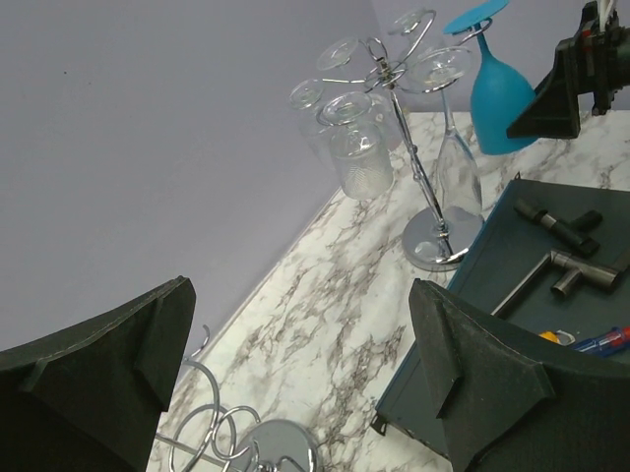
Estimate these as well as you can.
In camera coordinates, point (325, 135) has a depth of 0.464 metres.
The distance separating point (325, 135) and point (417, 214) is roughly 0.331 metres.
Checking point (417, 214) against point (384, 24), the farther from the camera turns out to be point (384, 24).
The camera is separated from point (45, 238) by 0.544 metres.
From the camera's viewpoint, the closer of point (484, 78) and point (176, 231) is point (484, 78).
